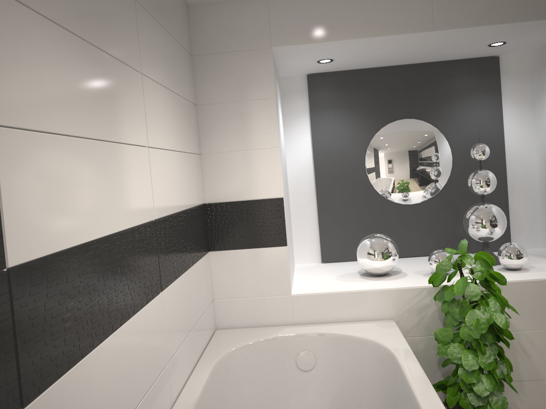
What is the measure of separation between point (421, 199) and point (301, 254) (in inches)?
37.7

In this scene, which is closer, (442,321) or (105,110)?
(105,110)

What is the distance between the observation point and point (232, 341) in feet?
8.19

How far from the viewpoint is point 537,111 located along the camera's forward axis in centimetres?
331

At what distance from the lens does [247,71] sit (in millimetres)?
2653

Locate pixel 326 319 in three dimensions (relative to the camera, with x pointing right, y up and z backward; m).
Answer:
(0.30, -0.74, -2.68)

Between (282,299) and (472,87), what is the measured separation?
2037mm

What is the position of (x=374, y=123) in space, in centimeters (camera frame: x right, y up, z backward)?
(73, 48, -342)

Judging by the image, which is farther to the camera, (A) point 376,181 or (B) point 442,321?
(A) point 376,181

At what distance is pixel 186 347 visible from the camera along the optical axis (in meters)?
2.09

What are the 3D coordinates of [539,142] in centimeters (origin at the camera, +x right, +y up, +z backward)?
(187, 32, -331)

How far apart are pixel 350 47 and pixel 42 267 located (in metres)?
2.23

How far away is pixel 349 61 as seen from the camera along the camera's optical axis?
3150 mm

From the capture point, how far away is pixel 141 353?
156 centimetres

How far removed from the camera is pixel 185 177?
2319mm

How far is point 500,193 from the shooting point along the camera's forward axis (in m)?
3.38

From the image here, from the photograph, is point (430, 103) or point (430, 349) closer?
point (430, 349)

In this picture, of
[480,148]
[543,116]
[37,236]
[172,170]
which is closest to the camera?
[37,236]

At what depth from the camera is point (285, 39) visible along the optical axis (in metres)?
2.63

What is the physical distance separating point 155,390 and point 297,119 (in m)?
2.27

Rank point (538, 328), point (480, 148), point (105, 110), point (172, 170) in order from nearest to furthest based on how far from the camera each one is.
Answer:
point (105, 110)
point (172, 170)
point (538, 328)
point (480, 148)

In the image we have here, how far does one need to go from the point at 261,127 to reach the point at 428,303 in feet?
4.46

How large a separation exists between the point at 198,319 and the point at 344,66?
1984 mm
